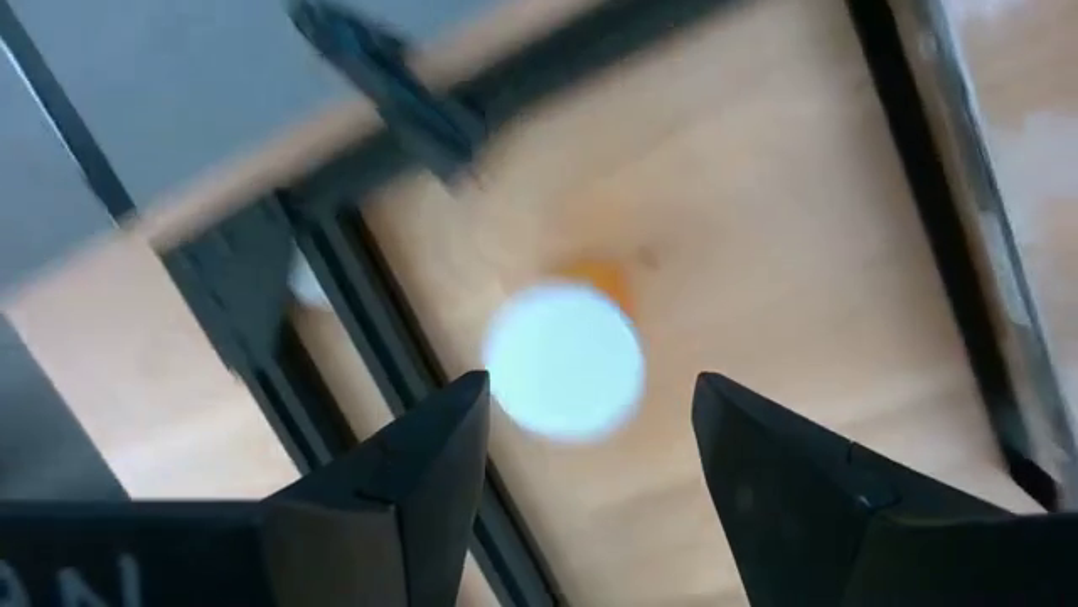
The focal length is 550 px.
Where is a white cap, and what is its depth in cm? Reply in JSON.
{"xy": [563, 356], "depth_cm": 15.3}
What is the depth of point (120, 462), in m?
0.279
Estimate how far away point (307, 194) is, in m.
0.203
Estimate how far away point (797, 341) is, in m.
0.207
